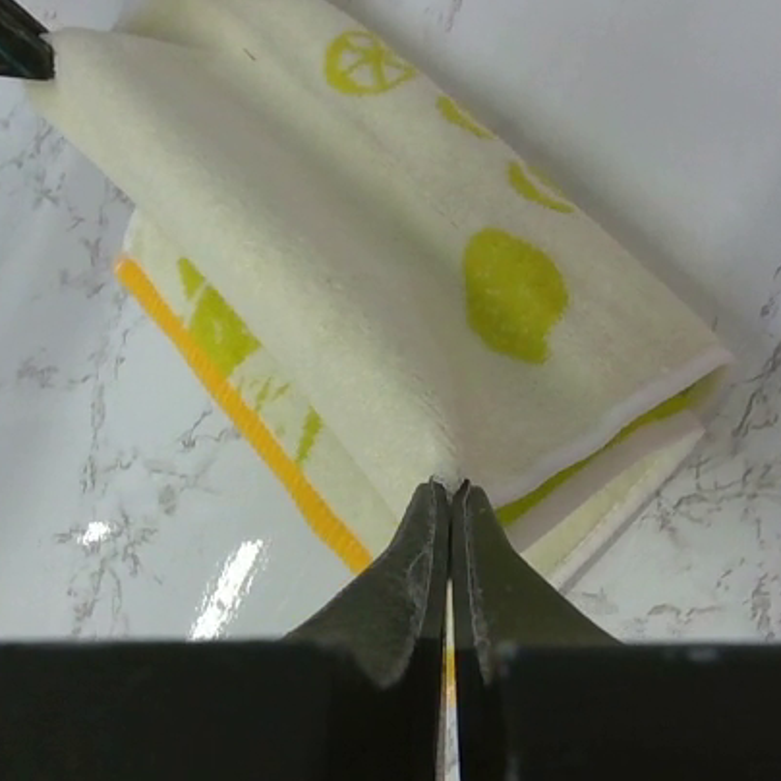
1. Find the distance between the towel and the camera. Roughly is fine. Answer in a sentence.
I'd estimate 18 centimetres.
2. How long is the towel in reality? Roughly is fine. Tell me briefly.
around 24 centimetres
